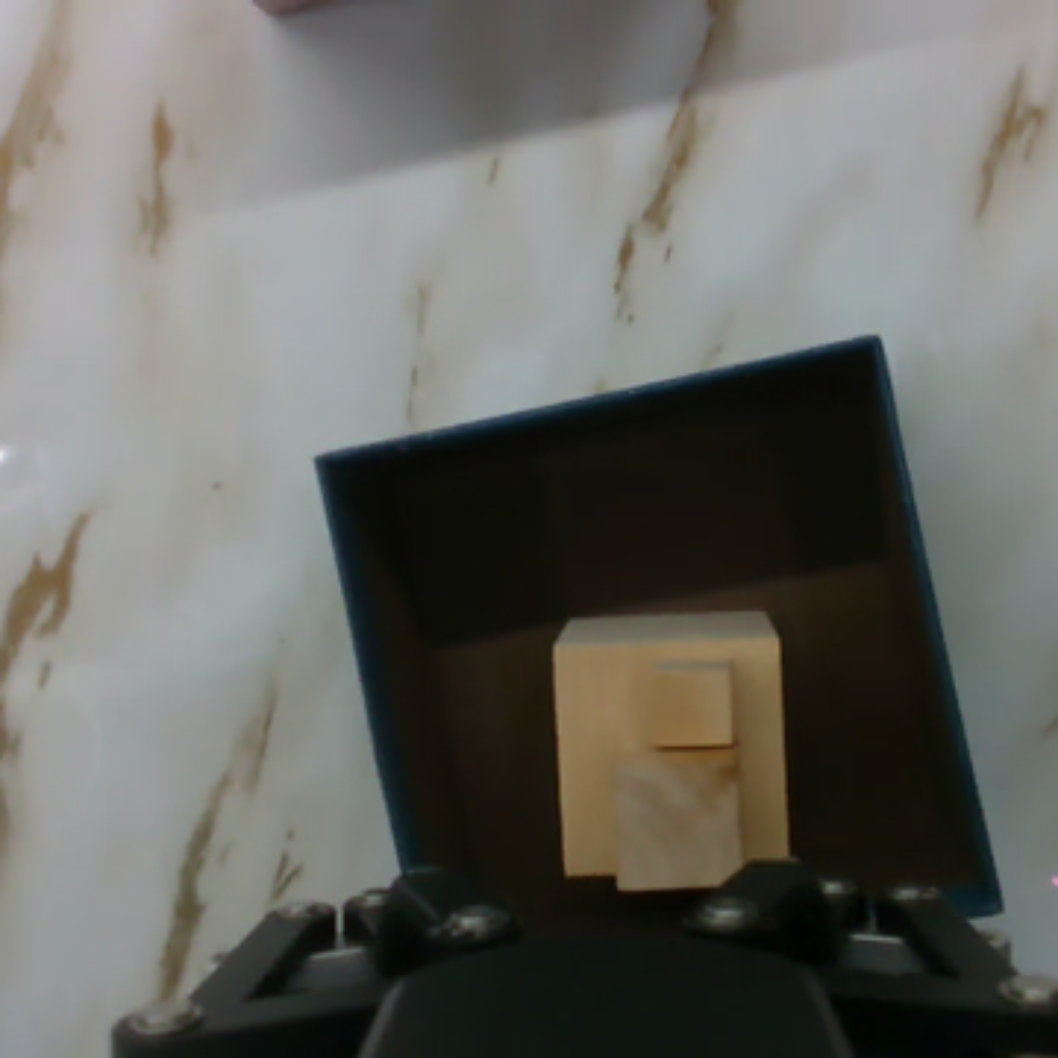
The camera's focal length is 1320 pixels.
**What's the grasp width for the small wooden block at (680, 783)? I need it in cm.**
3 centimetres

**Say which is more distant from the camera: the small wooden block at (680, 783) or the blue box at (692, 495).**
The blue box

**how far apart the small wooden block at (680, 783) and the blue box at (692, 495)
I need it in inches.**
4 inches

